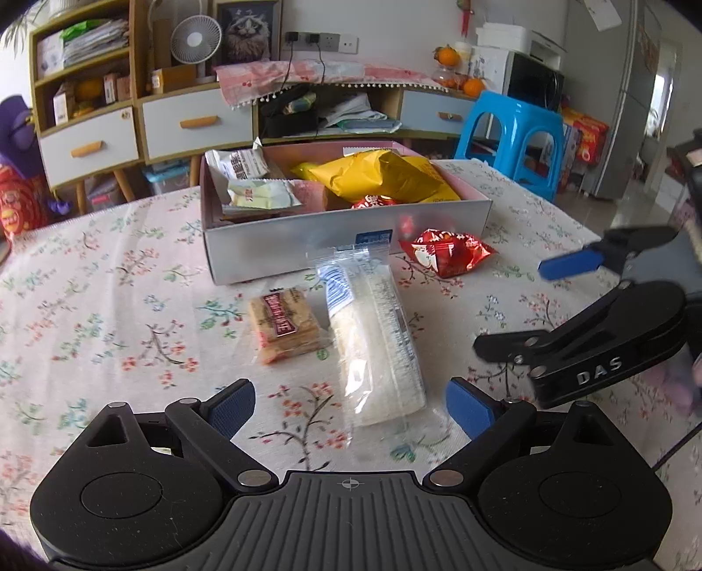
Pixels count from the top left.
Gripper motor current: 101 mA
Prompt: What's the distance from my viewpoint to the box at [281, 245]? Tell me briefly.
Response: 22.4 centimeters from the camera.

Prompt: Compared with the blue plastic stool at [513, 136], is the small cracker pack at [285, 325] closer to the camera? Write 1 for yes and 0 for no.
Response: 1

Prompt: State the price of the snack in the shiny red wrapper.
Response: I can't tell its price from the photo.

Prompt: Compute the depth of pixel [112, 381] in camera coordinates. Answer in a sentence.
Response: I'd estimate 15.9 centimeters.

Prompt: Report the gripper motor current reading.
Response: The gripper motor current is 101 mA.

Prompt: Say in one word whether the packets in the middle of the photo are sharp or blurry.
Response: Sharp

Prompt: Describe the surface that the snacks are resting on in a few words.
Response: A white floral tablecloth

